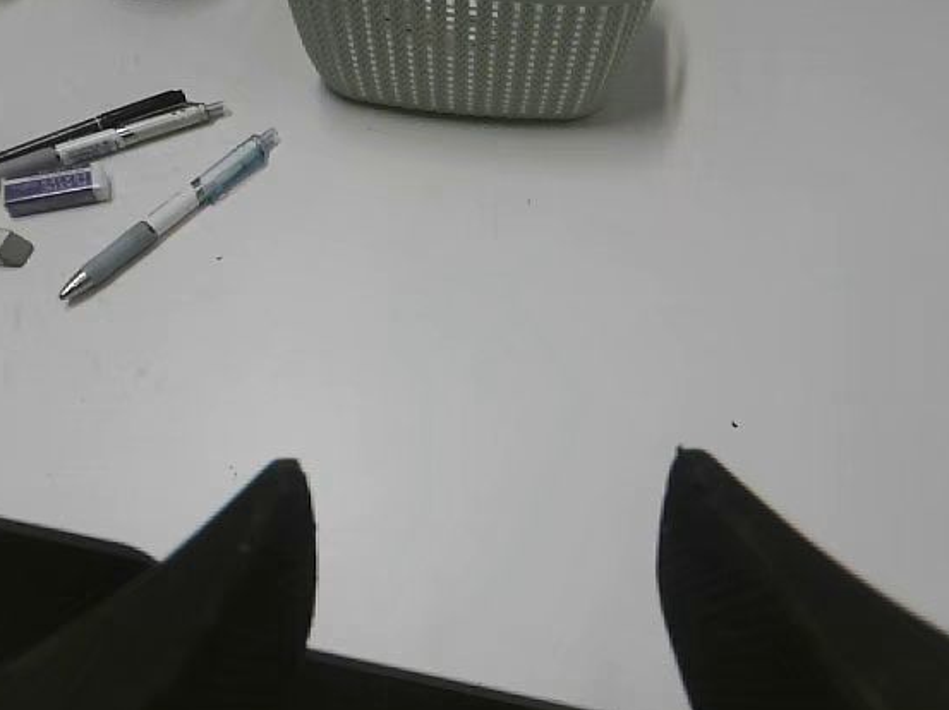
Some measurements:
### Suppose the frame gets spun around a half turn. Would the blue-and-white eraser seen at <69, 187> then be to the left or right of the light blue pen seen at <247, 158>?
Right

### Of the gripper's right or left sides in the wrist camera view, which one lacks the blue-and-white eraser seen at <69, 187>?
Right

